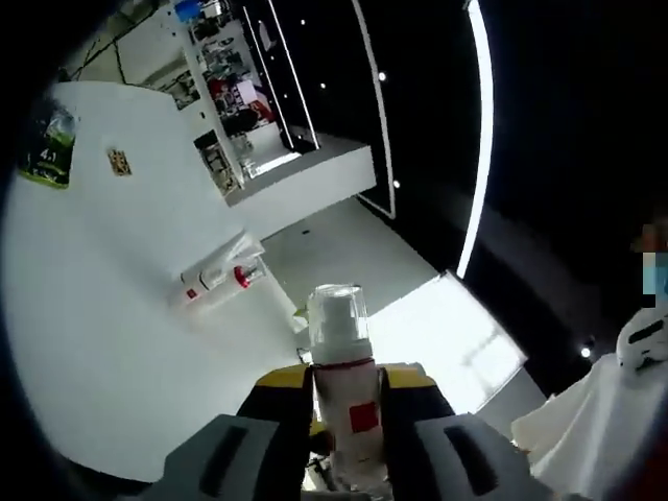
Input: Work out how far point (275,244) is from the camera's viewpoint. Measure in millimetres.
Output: 3528 millimetres.
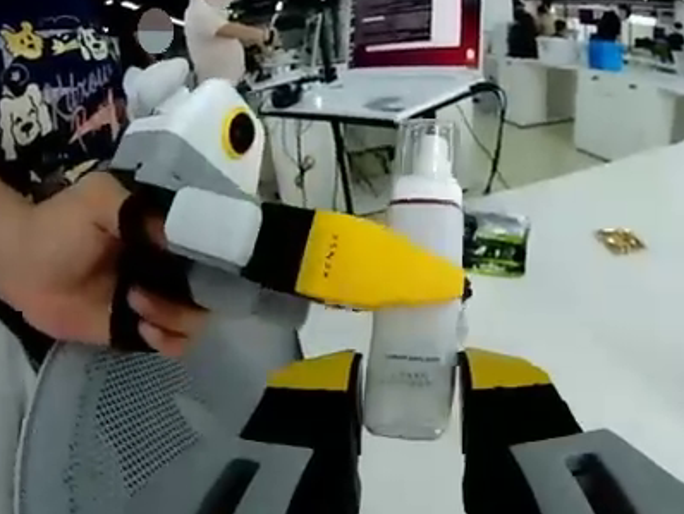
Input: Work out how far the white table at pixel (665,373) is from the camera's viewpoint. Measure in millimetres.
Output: 225 millimetres.
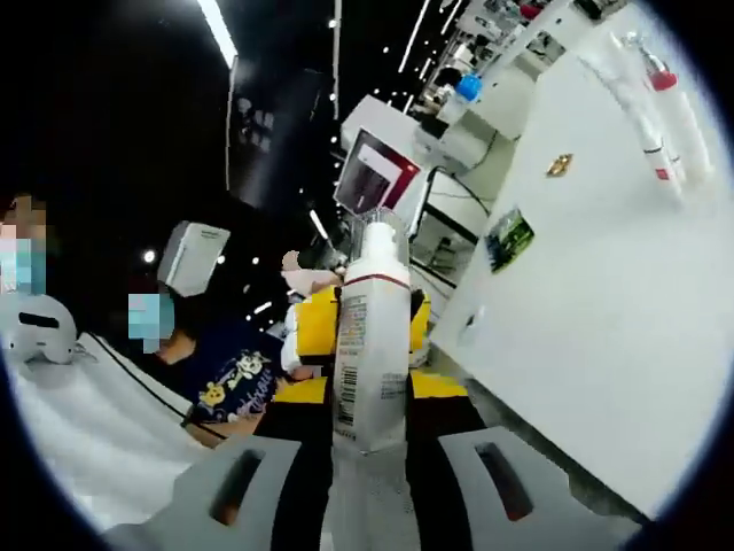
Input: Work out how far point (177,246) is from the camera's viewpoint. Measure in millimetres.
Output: 1913 millimetres.
